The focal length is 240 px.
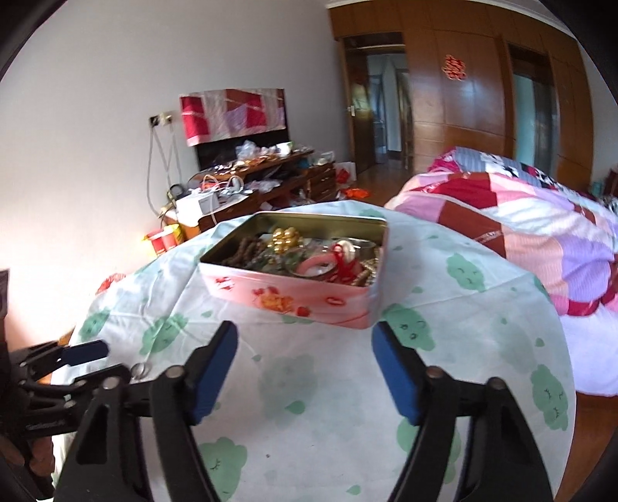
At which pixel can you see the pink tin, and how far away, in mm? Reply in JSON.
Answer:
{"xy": [293, 297], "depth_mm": 221}

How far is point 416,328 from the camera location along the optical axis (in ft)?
0.643

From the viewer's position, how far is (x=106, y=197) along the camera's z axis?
1019mm

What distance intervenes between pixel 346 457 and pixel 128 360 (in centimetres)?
23.1

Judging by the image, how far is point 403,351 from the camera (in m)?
0.086

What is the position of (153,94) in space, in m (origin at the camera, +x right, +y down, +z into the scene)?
(-0.962, -1.095, 1.005)

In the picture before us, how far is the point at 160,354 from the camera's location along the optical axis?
200mm

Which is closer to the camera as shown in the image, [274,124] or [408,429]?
[408,429]

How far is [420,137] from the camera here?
2421 mm

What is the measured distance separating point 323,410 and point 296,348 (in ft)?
0.212

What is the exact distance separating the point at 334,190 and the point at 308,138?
2.194ft

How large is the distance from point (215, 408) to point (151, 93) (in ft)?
5.659

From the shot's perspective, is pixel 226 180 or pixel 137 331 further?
pixel 226 180

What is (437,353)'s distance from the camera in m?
0.167

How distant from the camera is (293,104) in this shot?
6.447ft

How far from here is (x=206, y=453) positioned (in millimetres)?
118

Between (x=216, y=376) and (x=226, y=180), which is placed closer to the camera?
(x=216, y=376)

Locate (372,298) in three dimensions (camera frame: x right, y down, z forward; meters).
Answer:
(0.060, 0.030, 0.193)
